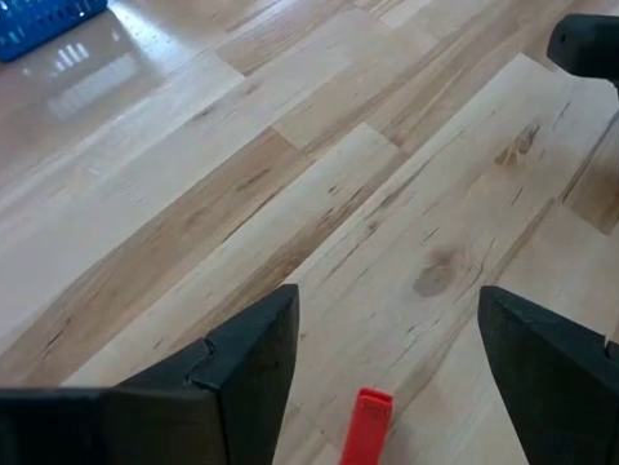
Depth of the point at <61, 217> from the viewer? (in cm) Digits only.
26.8

Between the point at <419, 335> and the point at <157, 189>, what's the distance? (in cm) Digits only.
18.6

Is the point at <359, 379> less than 9.9 cm away from where the picture was taken?
Nope.

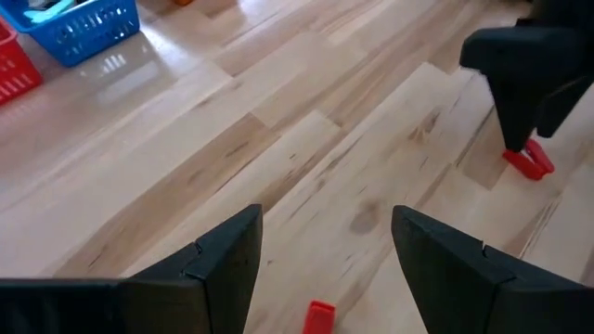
Depth of the point at <383, 81> from the viewer? (in cm) Digits only.
33.4

Between the point at <89, 95> and the point at <321, 133>, what's the distance? (in cm) Digits only.
23.4

Is the point at <89, 95> less than 60 cm away from where the picture was taken?
Yep.

